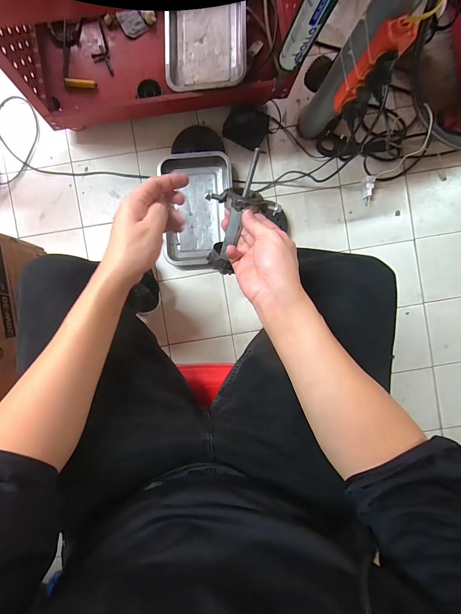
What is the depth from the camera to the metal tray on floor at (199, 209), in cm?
82.9
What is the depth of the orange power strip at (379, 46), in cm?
57.1
